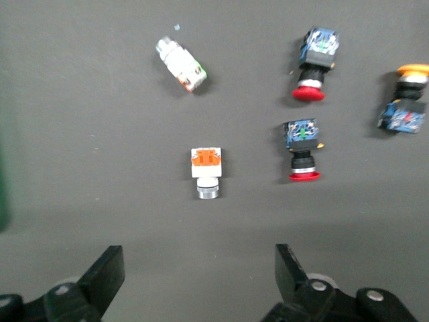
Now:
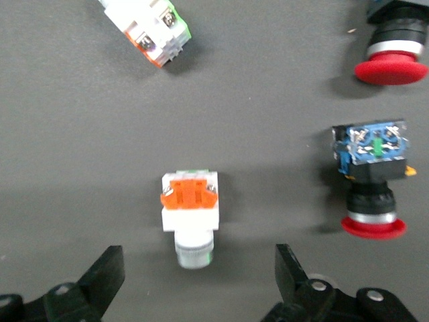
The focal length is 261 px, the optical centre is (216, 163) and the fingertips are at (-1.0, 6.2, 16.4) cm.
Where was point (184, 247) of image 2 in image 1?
[202, 187]
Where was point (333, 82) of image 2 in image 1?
[282, 99]
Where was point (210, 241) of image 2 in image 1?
[216, 185]
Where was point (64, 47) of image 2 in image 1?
[138, 81]
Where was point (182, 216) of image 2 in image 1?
[202, 169]
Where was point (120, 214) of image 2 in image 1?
[165, 172]
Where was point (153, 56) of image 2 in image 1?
[189, 88]
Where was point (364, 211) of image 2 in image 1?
[299, 167]
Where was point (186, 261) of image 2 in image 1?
[203, 195]
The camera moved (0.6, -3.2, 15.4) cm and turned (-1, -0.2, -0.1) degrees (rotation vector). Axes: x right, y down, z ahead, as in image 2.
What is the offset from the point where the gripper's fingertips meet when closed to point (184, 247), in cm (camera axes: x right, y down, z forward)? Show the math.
In image 1: (202, 187)
Lens distortion: small
Corrected for the turn = (202, 187) rotated by (1, 0.2, 0.1) degrees = (203, 182)
Parallax in y = 182 - 247 = -65 px
Pixels from centre = 182 - 163 = 19 px
Depth = (focal length · move down - pixels from centre · move ahead) / parallax = (261 · (-3.2) - 19 · 15.4) / (-65) = (-835.2 - 292.6) / (-65) = -1127.8 / (-65) = 17.4 cm
Right of the camera = (x - centre x) · depth / focal length = (184 - 216) · 17.4 / 261 = -2.1 cm
Down from the camera = (y - centre y) · depth / focal length = (247 - 163) · 17.4 / 261 = 5.6 cm
From the fingertips = (right, down, depth) - fingertips = (-2.1, 5.6, 17.4) - (-1.0, 6.2, 16.4) = (-1.1, -0.6, 1.0) cm
Between the fingers? maybe
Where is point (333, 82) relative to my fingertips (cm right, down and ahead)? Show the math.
In image 1: (282, 99)
Lens distortion: small
Corrected for the turn = (282, 99) rotated by (1, 0.2, 0.1) degrees = (283, 94)
Parallax in x = 283 - 333 = -50 px
Pixels from centre = 283 - 216 = 67 px
Depth = (focal length · move right - pixels from centre · move ahead) / parallax = (261 · 0.6 - 67 · 15.4) / (-50) = (156.6 - 1031.8) / (-50) = -875.2 / (-50) = 17.5 cm
Right of the camera = (x - centre x) · depth / focal length = (333 - 216) · 17.5 / 261 = 7.8 cm
Down from the camera = (y - centre y) · depth / focal length = (82 - 163) · 17.5 / 261 = -5.4 cm
From the fingertips = (right, down, depth) - fingertips = (7.8, -5.4, 17.5) - (-1.0, 6.2, 16.4) = (8.8, -11.6, 1.1) cm
Between the fingers? no
